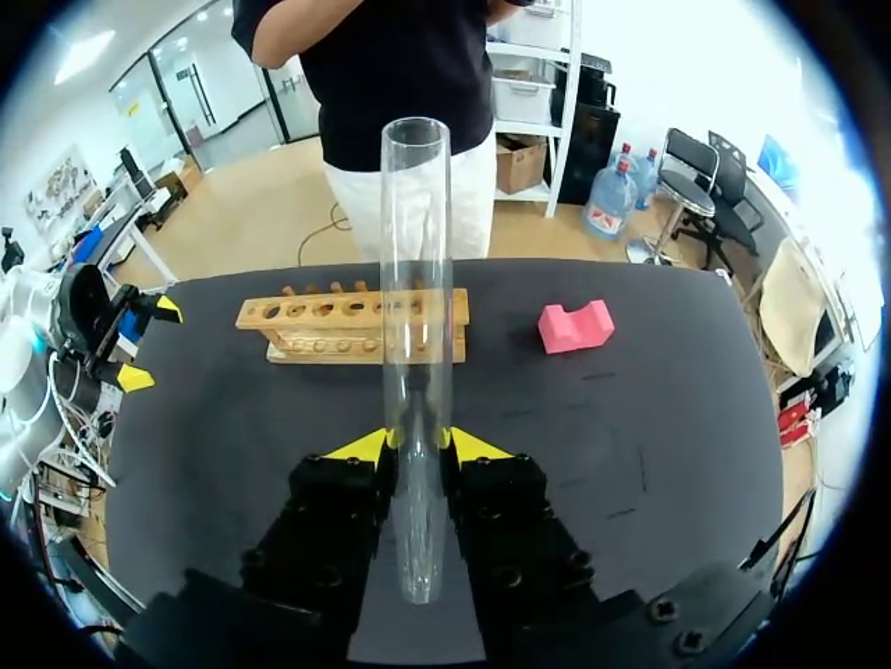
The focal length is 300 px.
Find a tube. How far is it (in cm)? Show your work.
Location: (415, 147)
Opposite edges: (384, 361), (450, 361)
Span in pixels = 450 − 384 = 66 px
Physical span ≈ 2.2 cm
Distance from the camera = focal length × physical span ÷ span in pixels = 300 × 2.2 ÷ 66 = 10.0 cm
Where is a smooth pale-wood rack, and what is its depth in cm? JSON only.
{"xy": [336, 324], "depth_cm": 25.9}
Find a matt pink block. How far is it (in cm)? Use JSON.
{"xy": [586, 328], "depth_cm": 30.4}
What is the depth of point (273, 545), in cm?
4.9
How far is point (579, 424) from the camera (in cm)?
27.1
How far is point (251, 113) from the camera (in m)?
3.158
